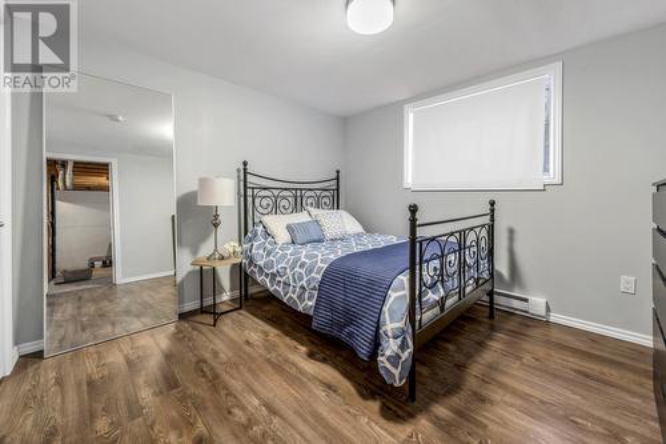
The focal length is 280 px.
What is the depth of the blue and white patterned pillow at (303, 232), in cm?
292.4
